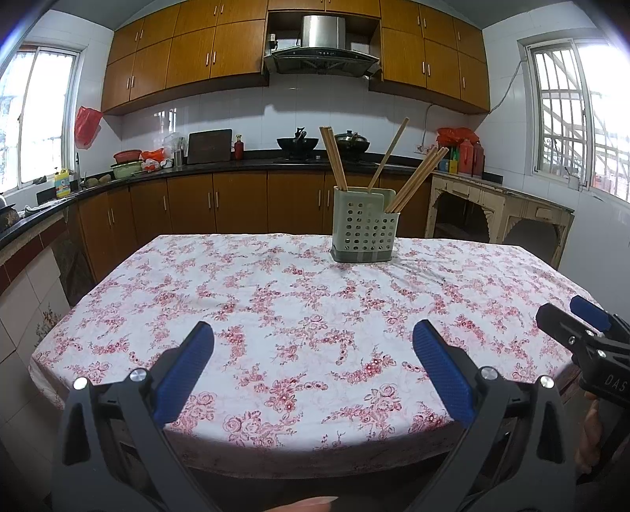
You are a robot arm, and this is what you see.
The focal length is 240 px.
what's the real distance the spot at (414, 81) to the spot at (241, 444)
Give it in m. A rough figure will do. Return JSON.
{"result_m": 2.17}
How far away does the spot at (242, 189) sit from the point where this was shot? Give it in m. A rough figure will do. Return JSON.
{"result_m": 1.53}
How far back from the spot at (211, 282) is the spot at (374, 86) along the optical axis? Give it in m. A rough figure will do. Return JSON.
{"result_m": 1.26}
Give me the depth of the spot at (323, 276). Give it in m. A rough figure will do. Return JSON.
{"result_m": 0.43}
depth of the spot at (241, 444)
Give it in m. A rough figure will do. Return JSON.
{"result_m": 0.15}
